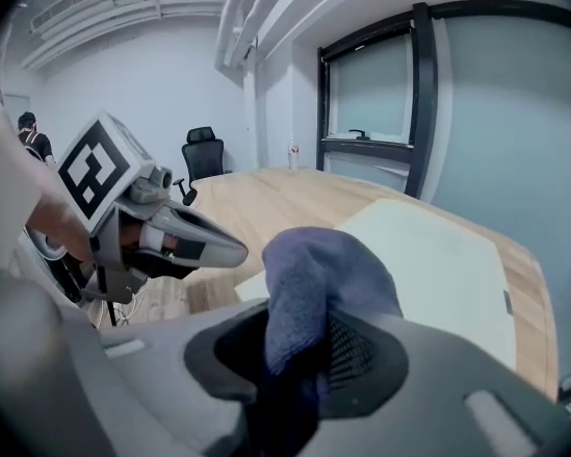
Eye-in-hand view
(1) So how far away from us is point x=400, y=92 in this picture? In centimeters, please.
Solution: 60.1cm.
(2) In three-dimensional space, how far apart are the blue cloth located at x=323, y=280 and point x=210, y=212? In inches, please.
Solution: 17.0in.
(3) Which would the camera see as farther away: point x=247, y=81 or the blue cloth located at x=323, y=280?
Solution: Point x=247, y=81.
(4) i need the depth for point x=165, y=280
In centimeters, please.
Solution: 22.3cm.
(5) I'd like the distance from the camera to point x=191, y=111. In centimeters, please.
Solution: 154.5cm.
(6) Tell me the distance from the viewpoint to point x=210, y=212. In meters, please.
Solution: 0.444m.
